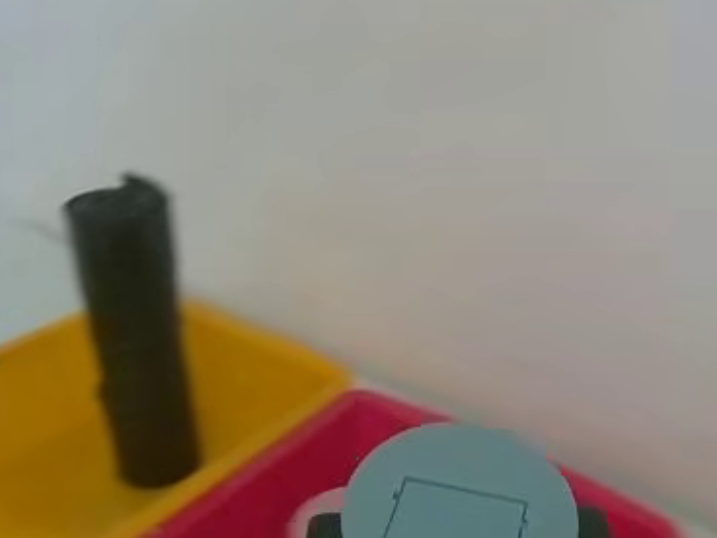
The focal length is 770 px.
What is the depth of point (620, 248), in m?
0.405
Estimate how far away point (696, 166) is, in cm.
36.6
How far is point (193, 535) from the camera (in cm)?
32.2
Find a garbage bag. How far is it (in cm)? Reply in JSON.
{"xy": [139, 338], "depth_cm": 37.8}
